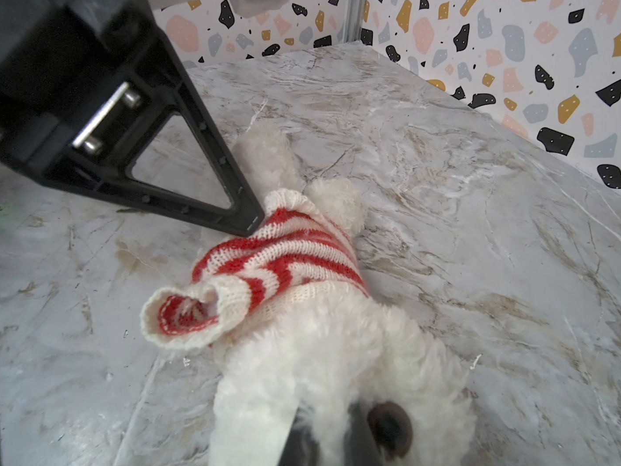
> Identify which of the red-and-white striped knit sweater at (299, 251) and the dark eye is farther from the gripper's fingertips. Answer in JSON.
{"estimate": "red-and-white striped knit sweater"}
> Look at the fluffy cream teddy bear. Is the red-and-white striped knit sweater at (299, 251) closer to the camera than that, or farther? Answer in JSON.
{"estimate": "farther"}
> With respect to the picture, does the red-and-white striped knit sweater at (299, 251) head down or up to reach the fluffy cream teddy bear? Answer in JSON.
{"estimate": "down"}
